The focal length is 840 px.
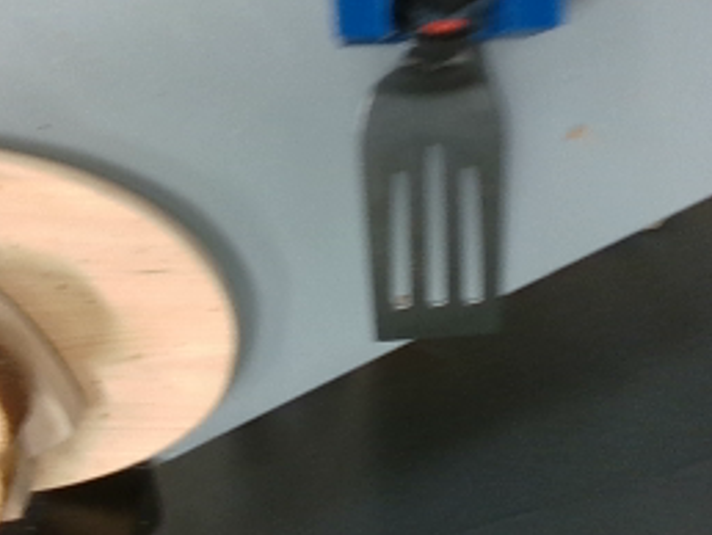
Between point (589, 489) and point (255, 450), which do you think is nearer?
point (589, 489)

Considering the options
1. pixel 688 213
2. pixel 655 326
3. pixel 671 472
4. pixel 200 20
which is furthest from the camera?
pixel 688 213

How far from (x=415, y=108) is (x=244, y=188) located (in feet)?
0.185

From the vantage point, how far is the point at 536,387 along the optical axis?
0.451 meters

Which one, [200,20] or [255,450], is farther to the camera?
[255,450]

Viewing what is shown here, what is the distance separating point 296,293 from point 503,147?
8.0 centimetres

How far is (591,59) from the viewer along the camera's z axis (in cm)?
23.5

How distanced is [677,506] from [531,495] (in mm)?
66

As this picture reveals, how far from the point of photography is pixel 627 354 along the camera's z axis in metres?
0.440

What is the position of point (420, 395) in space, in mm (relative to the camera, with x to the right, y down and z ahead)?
(38, 74, 492)

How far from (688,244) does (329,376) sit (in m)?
0.287

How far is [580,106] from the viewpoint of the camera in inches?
9.49

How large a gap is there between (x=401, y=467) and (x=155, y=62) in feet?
0.937

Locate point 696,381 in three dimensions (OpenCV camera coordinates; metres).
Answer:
(0.162, 0.054, 0.405)

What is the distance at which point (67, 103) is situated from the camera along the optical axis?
9.34 inches

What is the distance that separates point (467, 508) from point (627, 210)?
202 mm

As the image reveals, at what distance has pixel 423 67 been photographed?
0.741 ft

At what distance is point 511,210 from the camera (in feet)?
0.843

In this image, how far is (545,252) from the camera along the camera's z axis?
265 millimetres

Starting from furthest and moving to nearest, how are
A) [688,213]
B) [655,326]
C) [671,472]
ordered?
[688,213]
[655,326]
[671,472]

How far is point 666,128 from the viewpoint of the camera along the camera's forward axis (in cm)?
24.5

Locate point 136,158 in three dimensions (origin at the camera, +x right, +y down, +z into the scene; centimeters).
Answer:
(-6.4, -3.2, 24.6)

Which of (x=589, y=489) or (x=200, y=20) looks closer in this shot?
(x=200, y=20)
